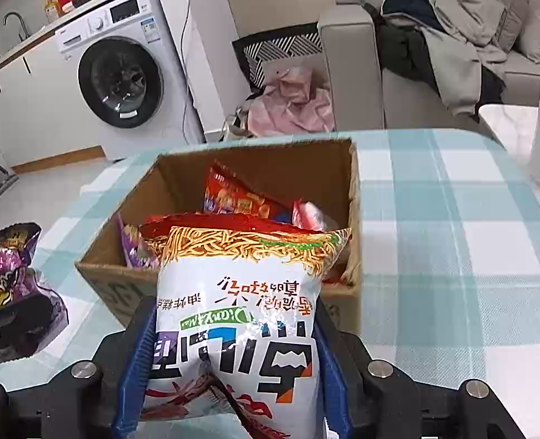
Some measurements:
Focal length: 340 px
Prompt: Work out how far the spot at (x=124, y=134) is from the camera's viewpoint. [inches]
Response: 67.5 in

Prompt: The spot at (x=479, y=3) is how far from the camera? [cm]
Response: 100.9 cm

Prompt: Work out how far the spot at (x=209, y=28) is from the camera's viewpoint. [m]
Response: 1.461 m

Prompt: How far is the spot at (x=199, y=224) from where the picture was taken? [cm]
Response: 11.2 cm

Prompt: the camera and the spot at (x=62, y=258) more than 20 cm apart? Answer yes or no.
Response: yes

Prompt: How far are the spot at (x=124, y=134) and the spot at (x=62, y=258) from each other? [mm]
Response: 1479 mm

